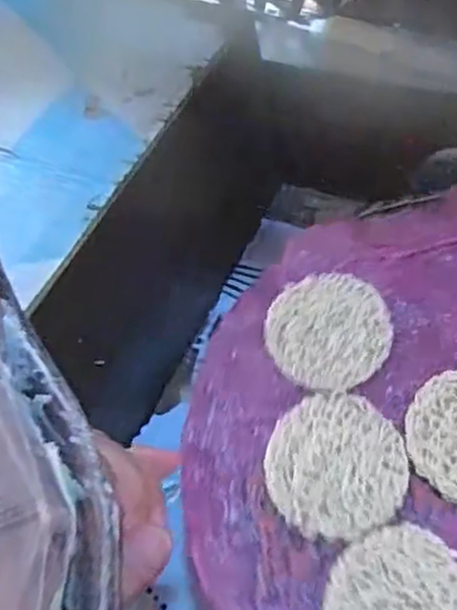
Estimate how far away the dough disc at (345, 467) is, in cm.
41.0
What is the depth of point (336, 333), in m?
0.465
